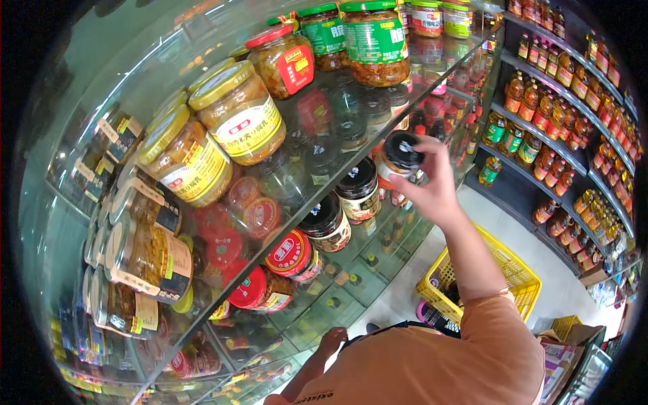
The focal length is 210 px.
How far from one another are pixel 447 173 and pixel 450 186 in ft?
0.067

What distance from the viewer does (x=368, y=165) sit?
0.282 metres

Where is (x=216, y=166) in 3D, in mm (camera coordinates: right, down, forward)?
(-107, -37, 168)

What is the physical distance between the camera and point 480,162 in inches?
56.64

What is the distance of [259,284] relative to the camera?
0.238 meters

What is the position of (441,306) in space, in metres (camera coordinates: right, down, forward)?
(0.523, 0.477, 0.800)

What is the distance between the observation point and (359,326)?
1.421m

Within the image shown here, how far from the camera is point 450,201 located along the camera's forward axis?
27.2 cm

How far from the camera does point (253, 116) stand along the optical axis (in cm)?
15.5

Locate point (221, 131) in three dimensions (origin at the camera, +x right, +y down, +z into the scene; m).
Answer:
(-0.095, -0.064, 0.153)

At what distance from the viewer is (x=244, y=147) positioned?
17.3 cm

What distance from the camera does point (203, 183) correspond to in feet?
0.526

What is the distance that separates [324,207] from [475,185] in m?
1.946

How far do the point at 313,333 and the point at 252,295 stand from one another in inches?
31.83

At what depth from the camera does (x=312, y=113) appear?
0.921 ft
